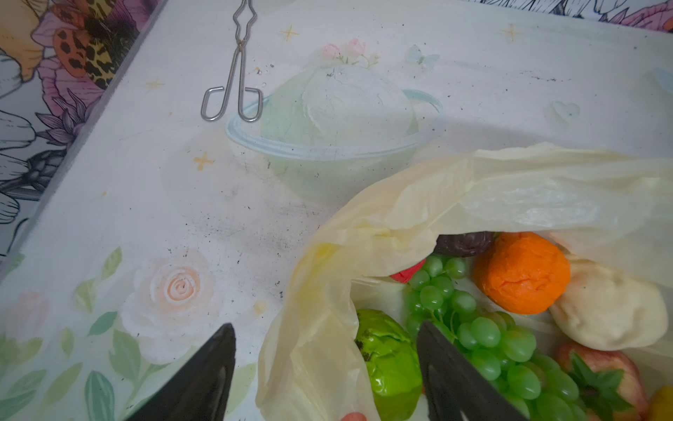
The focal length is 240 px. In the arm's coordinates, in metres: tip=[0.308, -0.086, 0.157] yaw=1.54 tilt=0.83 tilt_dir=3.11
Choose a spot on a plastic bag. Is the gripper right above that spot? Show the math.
Plastic bag: at (606, 221)
Going straight down, the gripper lands at: (325, 316)
Error right in the image ≈ 0.191 m
Error up in the image ≈ 0.060 m
Image right, in the arm's axes = (cos(yaw), sin(yaw)) = (cos(1.54), sin(1.54)) = (0.031, 1.000)
Image up, in the arm's axes = (-sin(yaw), cos(yaw)) = (-1.000, 0.031)
Move = error right × image right + error up × image up = 0.191 × (0.031, 1.000) + 0.060 × (-1.000, 0.031) = (-0.054, 0.193) m
New position = tip + move = (0.308, -0.086) + (-0.054, 0.193) = (0.254, 0.107) m
Length of the move = √((-0.054)² + 0.193²) = 0.200 m
Lined up (within 0.02 m)? 0.200 ≥ 0.02, so no
